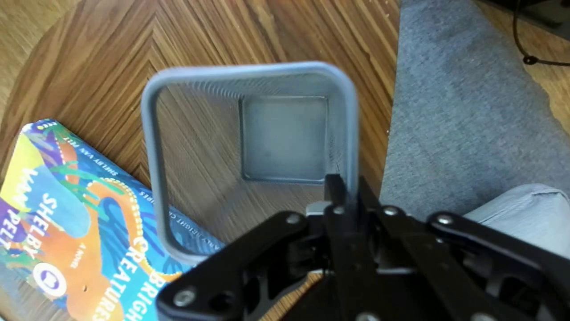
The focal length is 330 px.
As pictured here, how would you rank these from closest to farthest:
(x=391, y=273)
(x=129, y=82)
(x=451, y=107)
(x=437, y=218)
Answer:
(x=391, y=273), (x=437, y=218), (x=129, y=82), (x=451, y=107)

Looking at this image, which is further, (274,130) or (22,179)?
(22,179)

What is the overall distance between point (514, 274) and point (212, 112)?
0.22 meters

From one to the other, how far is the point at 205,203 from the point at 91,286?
0.434ft

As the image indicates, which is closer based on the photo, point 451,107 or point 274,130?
point 274,130

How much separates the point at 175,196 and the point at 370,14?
21.2cm

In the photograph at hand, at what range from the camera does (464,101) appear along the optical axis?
67.6 cm

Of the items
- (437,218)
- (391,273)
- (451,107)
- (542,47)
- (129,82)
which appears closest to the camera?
(391,273)

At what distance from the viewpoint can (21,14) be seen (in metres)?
0.28

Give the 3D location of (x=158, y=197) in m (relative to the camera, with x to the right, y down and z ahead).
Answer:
(-0.069, 0.019, 0.174)

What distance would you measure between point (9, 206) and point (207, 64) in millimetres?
222

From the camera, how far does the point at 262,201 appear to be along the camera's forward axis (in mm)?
276

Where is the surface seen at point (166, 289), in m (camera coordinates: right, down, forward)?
(-0.032, 0.033, 0.087)

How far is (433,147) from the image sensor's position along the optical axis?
69.4 cm

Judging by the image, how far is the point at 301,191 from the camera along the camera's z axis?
268mm

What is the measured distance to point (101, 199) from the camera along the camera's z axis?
0.885ft

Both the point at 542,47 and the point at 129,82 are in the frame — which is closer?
the point at 129,82

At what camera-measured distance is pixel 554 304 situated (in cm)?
8.8

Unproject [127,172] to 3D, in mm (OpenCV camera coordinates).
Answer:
(-143, 9, 293)

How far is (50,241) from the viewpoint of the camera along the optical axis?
29.3cm

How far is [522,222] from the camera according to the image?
0.57 m

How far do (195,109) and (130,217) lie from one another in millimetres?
104

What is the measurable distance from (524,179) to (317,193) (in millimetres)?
658
